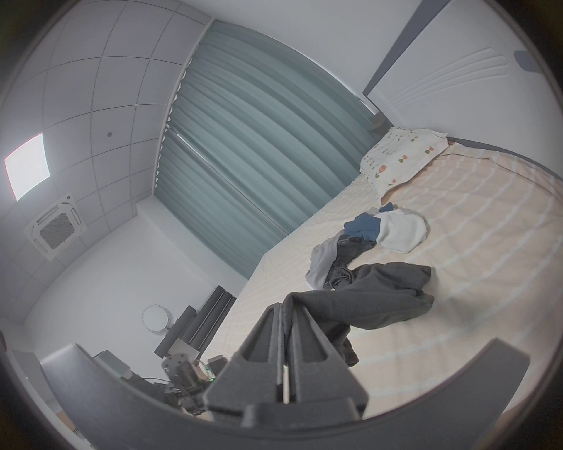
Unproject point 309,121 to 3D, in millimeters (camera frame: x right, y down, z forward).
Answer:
(283, -1027, 1317)

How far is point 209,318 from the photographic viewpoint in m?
2.256

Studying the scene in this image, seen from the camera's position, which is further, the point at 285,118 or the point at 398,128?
the point at 285,118

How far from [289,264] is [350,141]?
1.282 meters

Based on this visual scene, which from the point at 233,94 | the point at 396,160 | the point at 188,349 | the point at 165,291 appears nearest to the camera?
the point at 396,160

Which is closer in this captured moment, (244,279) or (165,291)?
(165,291)

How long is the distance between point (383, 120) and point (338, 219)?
91.2 cm

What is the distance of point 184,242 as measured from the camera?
2.718 metres

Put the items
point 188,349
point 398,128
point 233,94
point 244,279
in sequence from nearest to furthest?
1. point 398,128
2. point 233,94
3. point 188,349
4. point 244,279

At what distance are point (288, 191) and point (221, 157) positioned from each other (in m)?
0.997

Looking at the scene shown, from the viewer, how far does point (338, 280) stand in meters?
0.471

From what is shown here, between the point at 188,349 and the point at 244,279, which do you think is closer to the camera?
the point at 188,349

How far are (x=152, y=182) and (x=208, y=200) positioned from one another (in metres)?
1.555

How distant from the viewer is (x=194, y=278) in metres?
2.695

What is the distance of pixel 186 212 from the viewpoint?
8.599 feet

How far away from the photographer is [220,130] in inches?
63.48

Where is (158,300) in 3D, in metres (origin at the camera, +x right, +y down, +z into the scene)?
(-2.216, 1.356, 2.118)

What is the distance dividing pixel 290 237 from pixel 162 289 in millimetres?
2624

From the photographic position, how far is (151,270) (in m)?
2.282

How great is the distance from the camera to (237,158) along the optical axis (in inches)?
69.00

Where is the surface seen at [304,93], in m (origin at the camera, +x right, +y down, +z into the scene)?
(0.229, -1.283, 1.180)

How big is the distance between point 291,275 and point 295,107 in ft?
5.010

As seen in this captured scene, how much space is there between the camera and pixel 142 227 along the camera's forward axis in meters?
2.509
